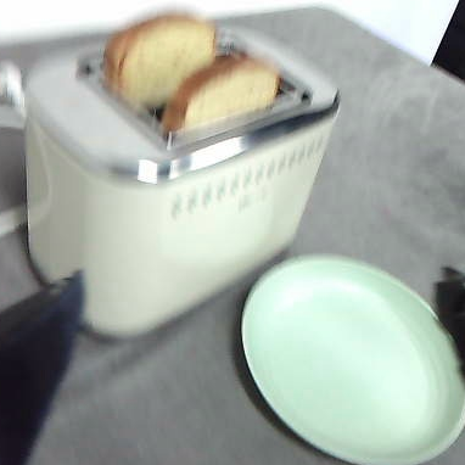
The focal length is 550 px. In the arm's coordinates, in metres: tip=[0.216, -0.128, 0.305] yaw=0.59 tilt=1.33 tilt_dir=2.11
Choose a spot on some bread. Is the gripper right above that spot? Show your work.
Bread: at (158, 56)
Where the gripper would land: below the image
Gap right in the image: about -0.066 m
Gap up in the image: about 0.318 m
Image right, in the arm's axes = (cos(yaw), sin(yaw)) = (cos(0.59), sin(0.59)) = (0.831, 0.556)
Image up, in the arm's axes = (-sin(yaw), cos(yaw)) = (-0.556, 0.831)
Move = gap right * image right + gap up * image up = -0.066 * (0.831, 0.556) + 0.318 * (-0.556, 0.831) = (-0.232, 0.228) m
Goal = tip + move = (0.216, -0.128) + (-0.232, 0.228) = (-0.016, 0.100) m
Length of the move = sqrt((-0.232)^2 + 0.228^2) = 0.325 m
Lined up (within 0.02 m)? 0.325 >= 0.02, so no
